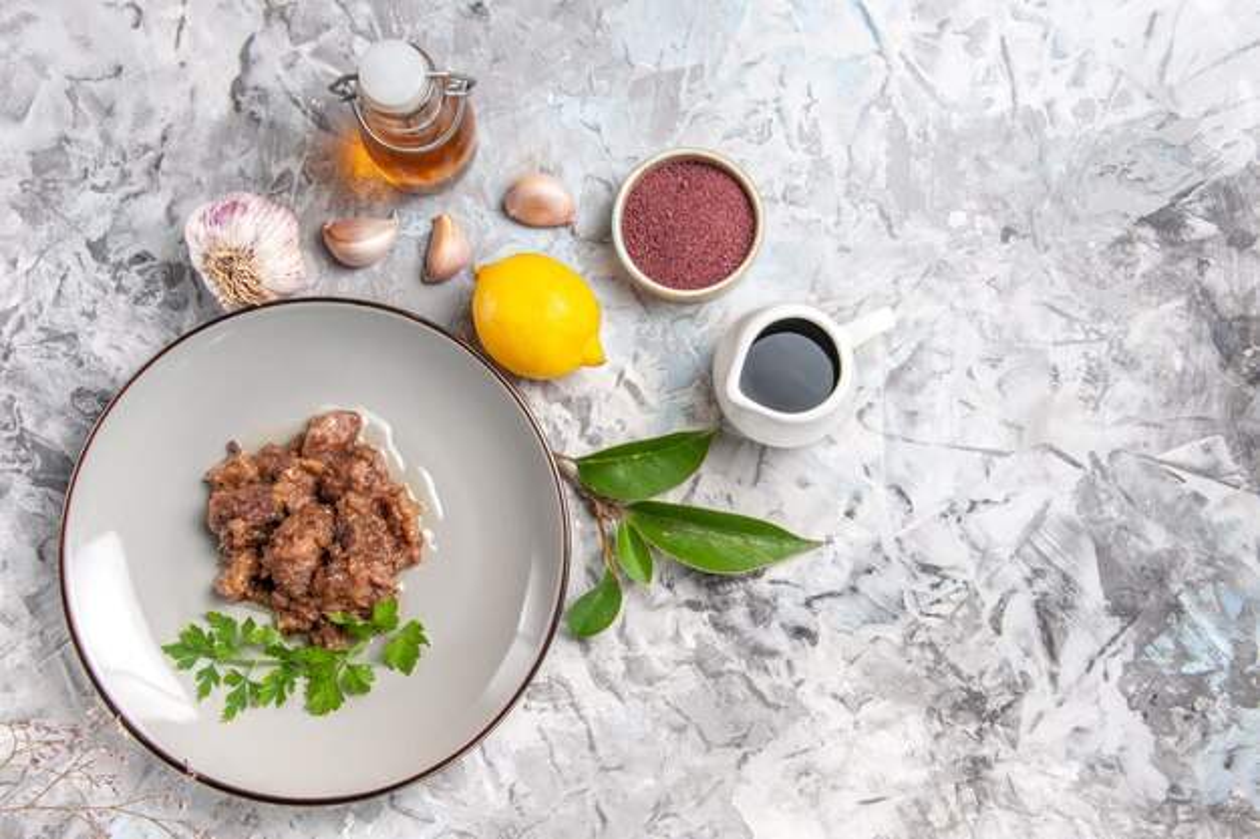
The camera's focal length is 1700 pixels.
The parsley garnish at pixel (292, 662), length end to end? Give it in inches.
5 inches
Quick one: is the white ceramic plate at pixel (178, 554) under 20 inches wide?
yes
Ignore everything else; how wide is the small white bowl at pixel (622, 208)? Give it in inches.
3 inches
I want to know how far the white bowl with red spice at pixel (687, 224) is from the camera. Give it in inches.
35 inches
